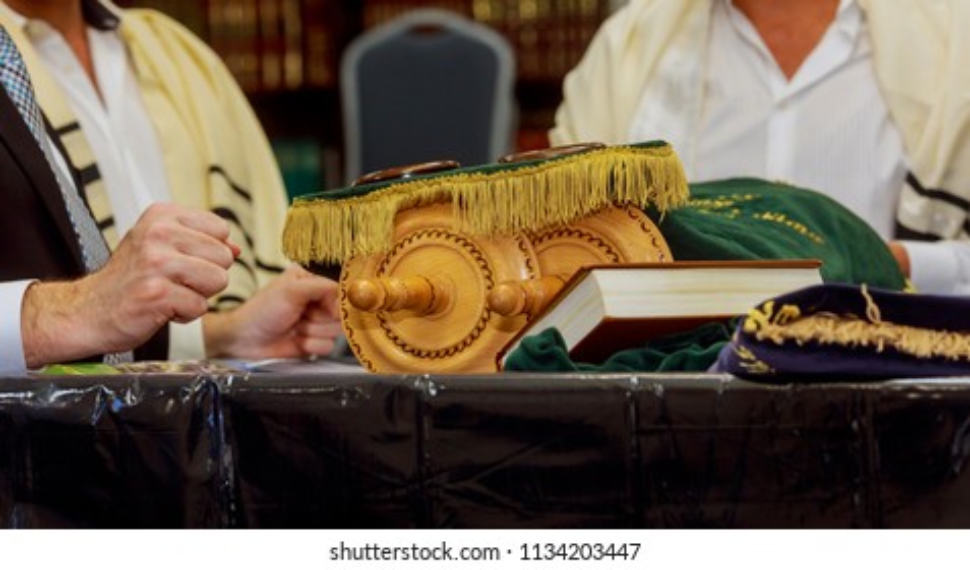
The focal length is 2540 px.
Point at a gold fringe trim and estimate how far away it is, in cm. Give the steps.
Pixel: (487, 202)
Edges: (283, 235), (682, 169)
Size in pixels = √((682 - 283)² + (235 - 169)²) = 404 px
True size ≈ 29.0 cm
Depth = focal length × true size / size in pixels = 2540 × 29.0 / 404 = 182.3 cm
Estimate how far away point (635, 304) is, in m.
1.714
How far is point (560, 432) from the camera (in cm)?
159.9
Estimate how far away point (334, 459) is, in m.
1.630
